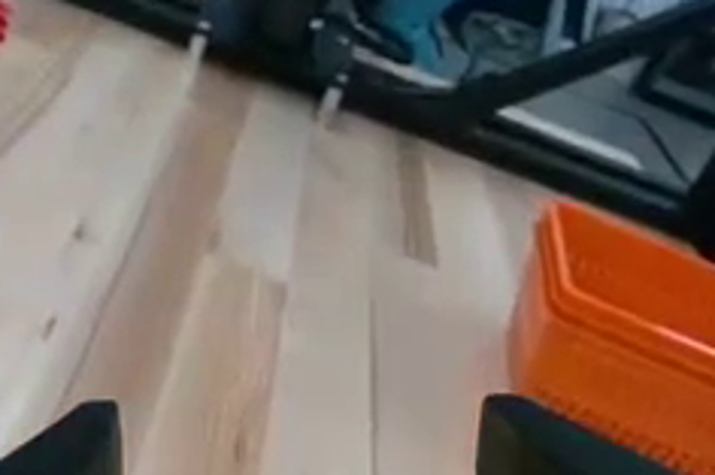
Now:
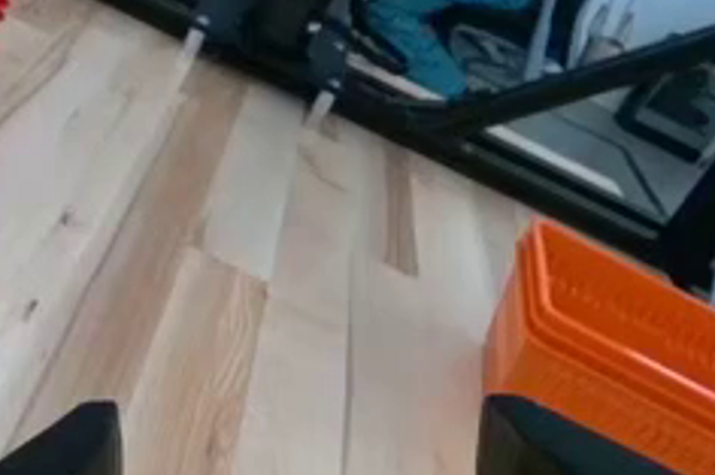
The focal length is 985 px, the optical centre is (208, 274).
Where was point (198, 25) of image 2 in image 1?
[201, 31]
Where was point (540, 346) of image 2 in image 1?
[564, 326]
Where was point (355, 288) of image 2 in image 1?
[375, 282]
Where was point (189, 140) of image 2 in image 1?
[198, 146]
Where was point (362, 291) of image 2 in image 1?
[381, 285]
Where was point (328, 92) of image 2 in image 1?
[335, 87]
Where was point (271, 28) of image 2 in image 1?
[274, 28]
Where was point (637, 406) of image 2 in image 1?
[667, 381]
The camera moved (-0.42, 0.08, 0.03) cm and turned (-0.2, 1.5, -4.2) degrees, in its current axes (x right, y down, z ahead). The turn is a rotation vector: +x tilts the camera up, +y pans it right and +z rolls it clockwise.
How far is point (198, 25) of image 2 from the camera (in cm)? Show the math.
Same point in image 1: (201, 31)
Lens distortion: small
With the camera's turn undone = (201, 31) rotated by (0.2, -1.5, 4.2) degrees = (193, 26)
Disparity in x = 193 − 198 = -5 px, too small to triangulate
Depth by eye ≈ 73.0 cm
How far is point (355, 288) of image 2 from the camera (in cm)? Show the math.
Same point in image 1: (375, 282)
Lens distortion: small
With the camera's turn undone = (375, 282) rotated by (0.2, -1.5, 4.2) degrees = (348, 290)
Disparity in x = 348 − 355 = -7 px, too small to triangulate
Depth by eye ≈ 52.9 cm
